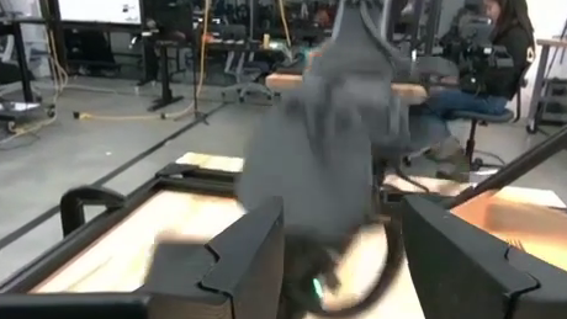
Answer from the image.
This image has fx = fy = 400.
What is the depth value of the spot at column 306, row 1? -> It's 4394mm away.
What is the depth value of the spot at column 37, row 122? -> It's 3831mm away.
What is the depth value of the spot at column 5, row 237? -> It's 2115mm away.
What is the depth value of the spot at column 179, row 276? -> It's 65mm away.
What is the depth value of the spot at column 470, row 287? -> It's 68mm away.
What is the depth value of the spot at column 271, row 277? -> It's 87mm away.
